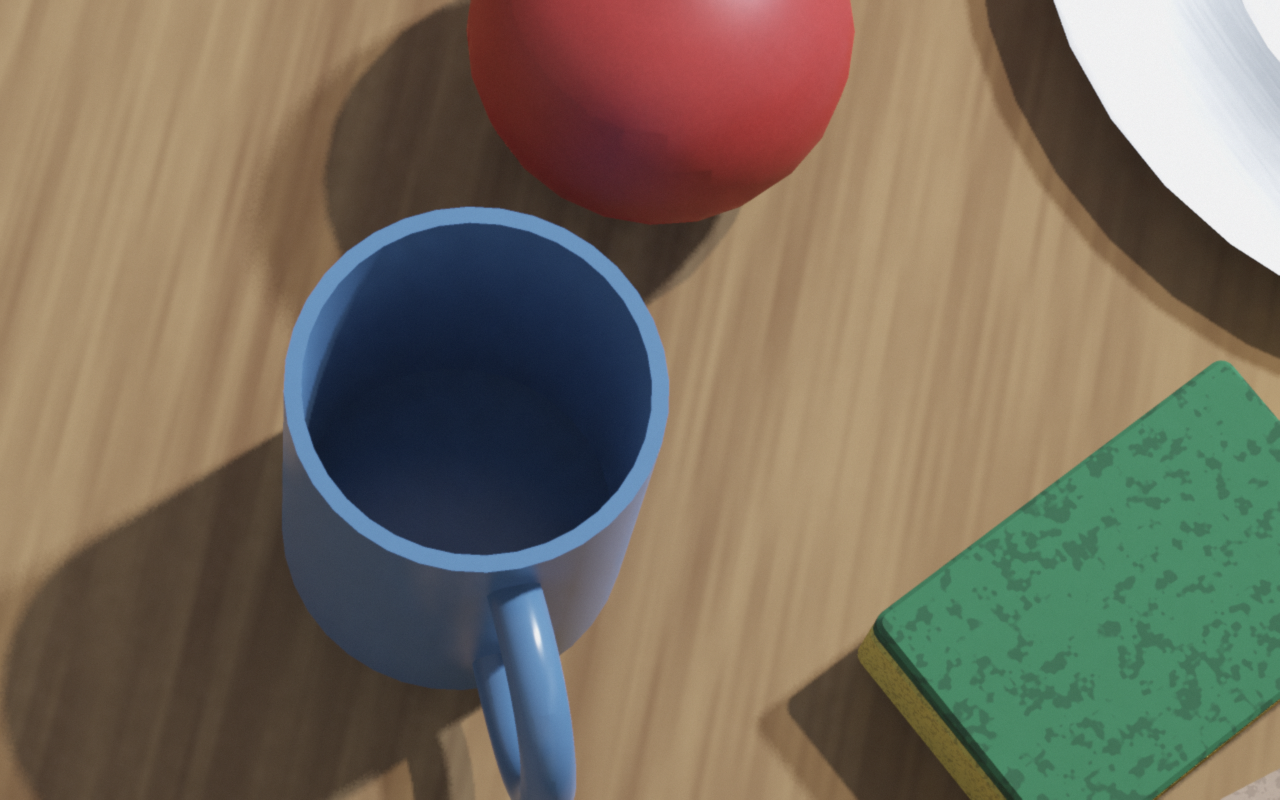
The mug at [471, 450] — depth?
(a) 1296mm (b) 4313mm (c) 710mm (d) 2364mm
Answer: c
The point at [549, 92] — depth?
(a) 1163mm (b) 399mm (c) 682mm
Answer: c
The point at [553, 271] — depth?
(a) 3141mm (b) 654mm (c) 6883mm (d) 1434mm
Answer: b
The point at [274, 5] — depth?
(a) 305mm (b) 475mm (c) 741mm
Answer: c
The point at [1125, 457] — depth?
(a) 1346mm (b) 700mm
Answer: b
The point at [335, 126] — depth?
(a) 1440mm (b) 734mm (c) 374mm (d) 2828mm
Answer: b
